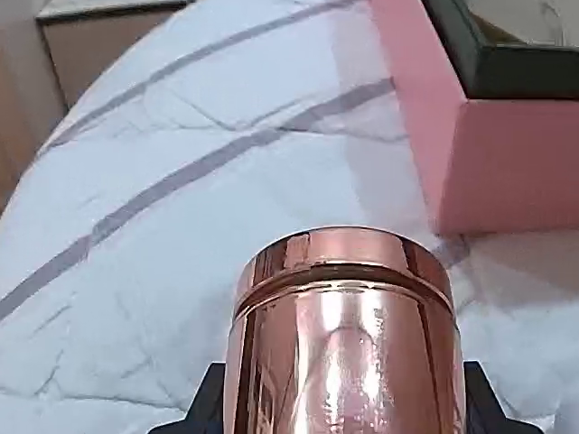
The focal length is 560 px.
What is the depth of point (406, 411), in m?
0.085
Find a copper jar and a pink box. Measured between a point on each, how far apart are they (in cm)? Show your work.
Copper jar: pixel (344, 433), depth ≈ 8.1 cm
Pink box: pixel (525, 136), depth ≈ 13.1 cm
Difference across the image ≈ 7.1 cm
Depth difference = 13.1 - 8.1 = 5.0 cm
Straight-line distance = √(difference across the image² + depth difference²) = √(7.1² + 5.0²) = 8.7 cm
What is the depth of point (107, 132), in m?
0.181
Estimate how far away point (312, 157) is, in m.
0.172
